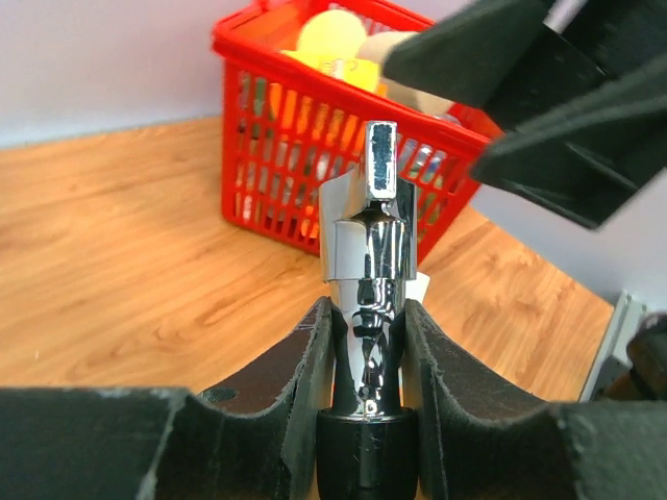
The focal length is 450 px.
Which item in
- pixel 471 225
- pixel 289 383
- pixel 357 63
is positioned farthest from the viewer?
pixel 471 225

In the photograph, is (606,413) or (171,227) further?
(171,227)

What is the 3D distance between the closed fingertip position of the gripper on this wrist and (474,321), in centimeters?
48.1

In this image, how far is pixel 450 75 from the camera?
0.202 metres

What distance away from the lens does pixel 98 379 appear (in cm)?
39.6

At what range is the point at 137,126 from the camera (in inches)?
27.51

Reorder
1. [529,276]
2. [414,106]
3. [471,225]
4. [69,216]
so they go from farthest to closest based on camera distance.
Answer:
1. [471,225]
2. [529,276]
3. [414,106]
4. [69,216]

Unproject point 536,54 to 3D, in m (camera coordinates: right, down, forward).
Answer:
(0.098, -0.095, 0.209)

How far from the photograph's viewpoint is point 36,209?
0.519m

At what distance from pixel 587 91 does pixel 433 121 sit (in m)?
0.229

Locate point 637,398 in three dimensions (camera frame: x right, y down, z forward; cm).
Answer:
(34.5, 16.9, 47.8)

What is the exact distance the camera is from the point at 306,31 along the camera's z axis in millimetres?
679

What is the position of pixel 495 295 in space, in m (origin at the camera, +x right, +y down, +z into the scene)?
(0.240, 0.067, 0.646)

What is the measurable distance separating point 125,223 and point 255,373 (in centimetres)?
51.0

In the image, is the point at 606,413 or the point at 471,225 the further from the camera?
the point at 471,225

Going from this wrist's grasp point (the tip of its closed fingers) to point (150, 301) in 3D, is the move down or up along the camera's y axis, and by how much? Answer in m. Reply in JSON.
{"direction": "down", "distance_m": 0.033}

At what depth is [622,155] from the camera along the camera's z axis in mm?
170

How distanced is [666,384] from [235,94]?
53.7cm

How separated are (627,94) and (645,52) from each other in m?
0.047

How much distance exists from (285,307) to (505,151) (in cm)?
39.9

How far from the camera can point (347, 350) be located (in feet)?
0.397

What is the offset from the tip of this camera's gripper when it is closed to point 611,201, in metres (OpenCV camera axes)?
(0.105, -0.039, 0.030)

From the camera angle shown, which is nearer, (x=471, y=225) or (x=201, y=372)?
(x=201, y=372)

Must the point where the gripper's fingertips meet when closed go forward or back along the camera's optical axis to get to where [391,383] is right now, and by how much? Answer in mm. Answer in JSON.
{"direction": "back", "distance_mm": 30}

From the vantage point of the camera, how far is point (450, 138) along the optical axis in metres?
0.420

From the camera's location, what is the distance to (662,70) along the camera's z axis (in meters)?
0.147

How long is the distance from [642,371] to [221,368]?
450mm
